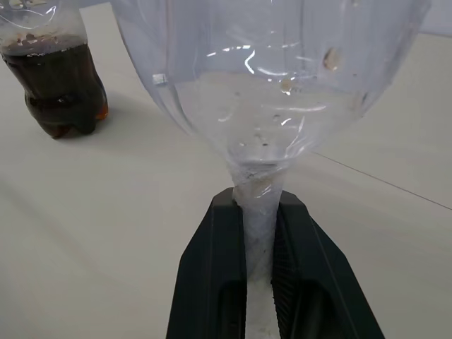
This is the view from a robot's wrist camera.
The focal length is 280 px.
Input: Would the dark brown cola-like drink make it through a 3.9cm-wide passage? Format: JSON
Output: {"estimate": false}
